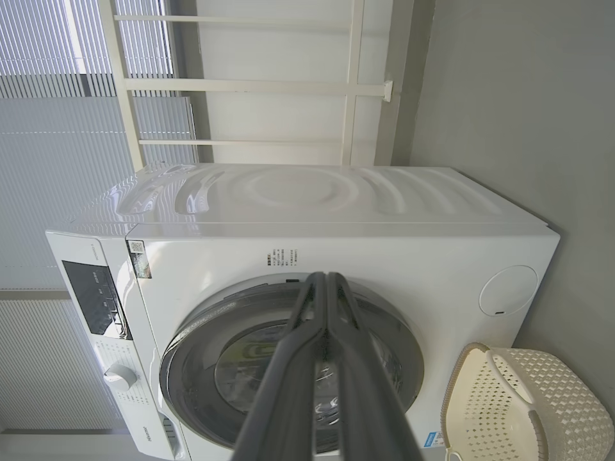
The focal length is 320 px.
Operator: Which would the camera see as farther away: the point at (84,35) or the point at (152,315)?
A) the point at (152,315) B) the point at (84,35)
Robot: B
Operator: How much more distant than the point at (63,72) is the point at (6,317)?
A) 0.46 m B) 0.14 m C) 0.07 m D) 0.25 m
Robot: A
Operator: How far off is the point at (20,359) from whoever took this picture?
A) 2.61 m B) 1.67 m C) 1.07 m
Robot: B
